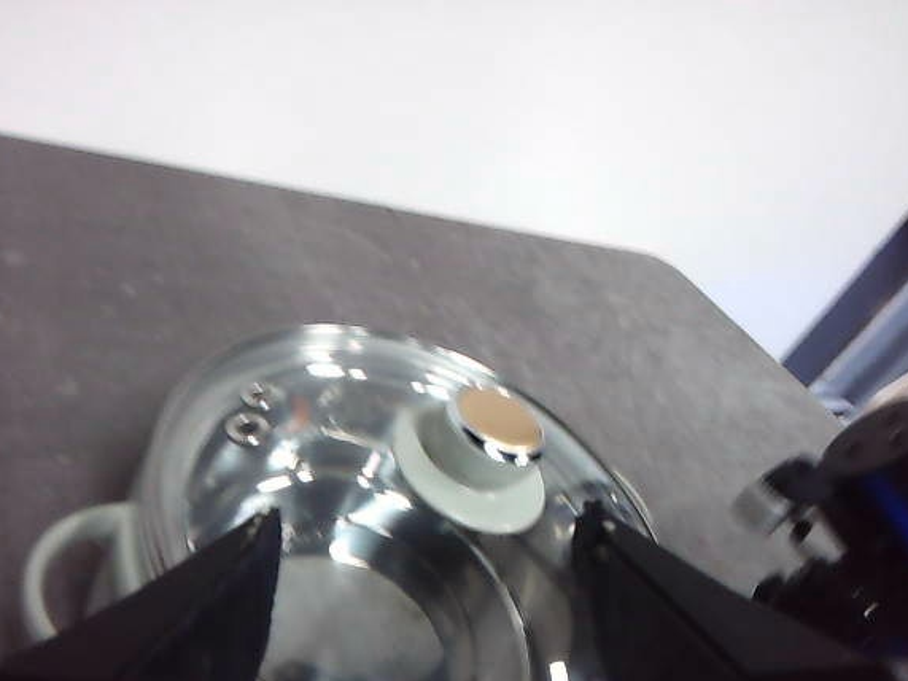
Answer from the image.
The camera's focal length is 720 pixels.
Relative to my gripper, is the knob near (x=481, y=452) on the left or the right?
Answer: right
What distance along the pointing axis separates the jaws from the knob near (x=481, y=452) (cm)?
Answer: 13.3 cm
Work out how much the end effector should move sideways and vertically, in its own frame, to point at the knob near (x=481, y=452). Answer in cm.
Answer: right by 1.9 cm and down by 4.9 cm
